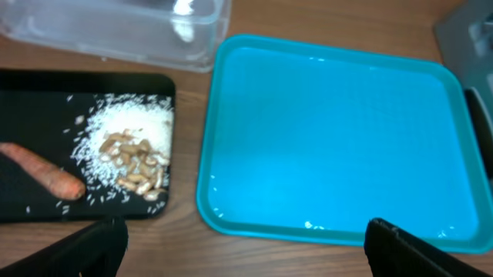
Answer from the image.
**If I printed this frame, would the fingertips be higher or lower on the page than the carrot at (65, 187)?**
lower

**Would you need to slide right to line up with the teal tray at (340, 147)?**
yes

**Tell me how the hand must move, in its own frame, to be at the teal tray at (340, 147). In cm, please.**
right: 13.6 cm / down: 10.1 cm / forward: 25.5 cm

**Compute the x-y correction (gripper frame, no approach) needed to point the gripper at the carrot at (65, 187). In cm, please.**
left: 20.7 cm / down: 10.2 cm

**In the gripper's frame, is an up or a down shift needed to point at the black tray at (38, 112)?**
down

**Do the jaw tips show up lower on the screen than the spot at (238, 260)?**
no

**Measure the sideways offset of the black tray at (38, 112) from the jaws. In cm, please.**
left: 28.0 cm

